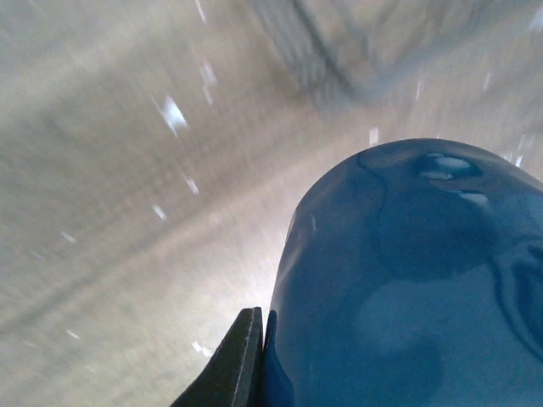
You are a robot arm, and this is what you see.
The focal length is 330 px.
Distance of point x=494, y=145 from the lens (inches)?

Looks like 12.2 in.

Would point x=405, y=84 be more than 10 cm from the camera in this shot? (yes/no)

yes

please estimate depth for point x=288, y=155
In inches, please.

The camera is 10.9 in from point x=288, y=155.

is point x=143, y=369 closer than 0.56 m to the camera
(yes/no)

yes

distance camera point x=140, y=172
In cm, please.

Close to 25.8 cm.

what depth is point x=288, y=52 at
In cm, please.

About 27.9 cm from the camera.

